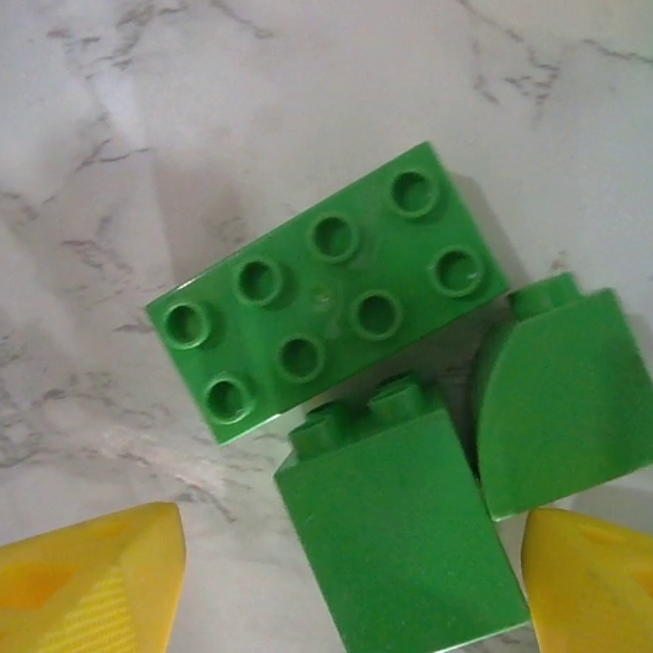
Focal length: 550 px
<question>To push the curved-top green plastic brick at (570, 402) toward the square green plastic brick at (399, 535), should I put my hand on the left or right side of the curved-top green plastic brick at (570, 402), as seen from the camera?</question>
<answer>right</answer>
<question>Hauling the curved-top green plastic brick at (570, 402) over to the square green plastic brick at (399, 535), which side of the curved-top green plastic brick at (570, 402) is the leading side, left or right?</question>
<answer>left</answer>
